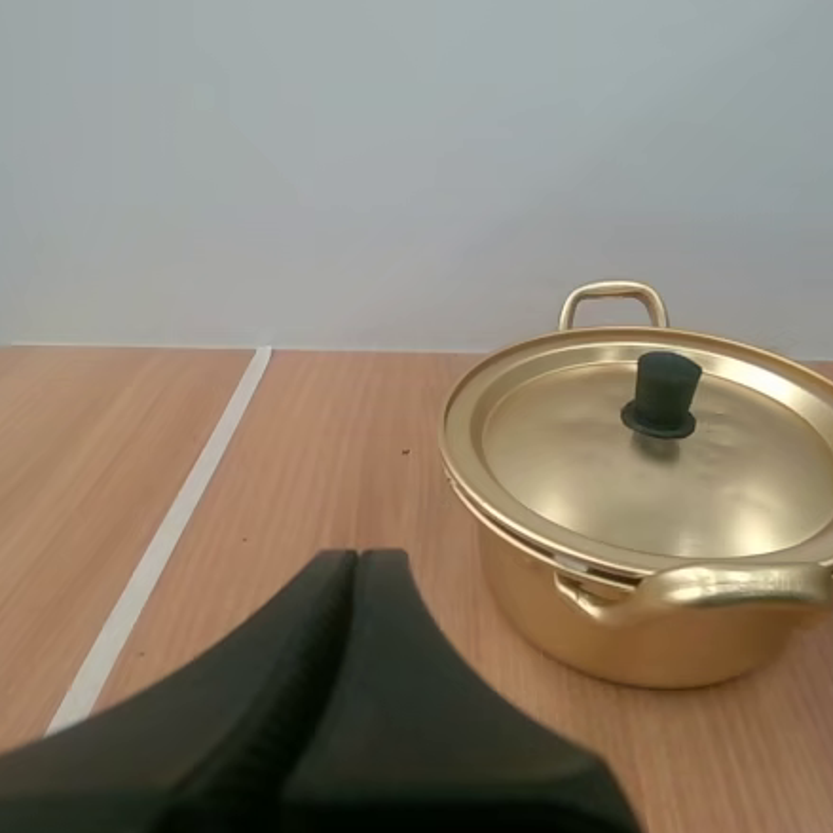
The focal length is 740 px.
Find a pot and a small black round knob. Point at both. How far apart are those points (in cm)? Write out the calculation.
Pot: pixel (674, 488), depth ≈ 25.3 cm
Small black round knob: pixel (666, 384), depth ≈ 26.6 cm
Gap across the image ≈ 3.6 cm
Depth gap = 26.6 - 25.3 = 1.3 cm
Distance = sqrt(gap across the image^2 + depth gap^2) = sqrt(3.6^2 + 1.3^2) = 3.8 cm
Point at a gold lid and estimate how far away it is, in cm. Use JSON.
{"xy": [788, 473], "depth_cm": 26.3}
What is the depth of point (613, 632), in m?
0.241
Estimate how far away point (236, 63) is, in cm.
41.0
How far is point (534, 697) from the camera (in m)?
0.266
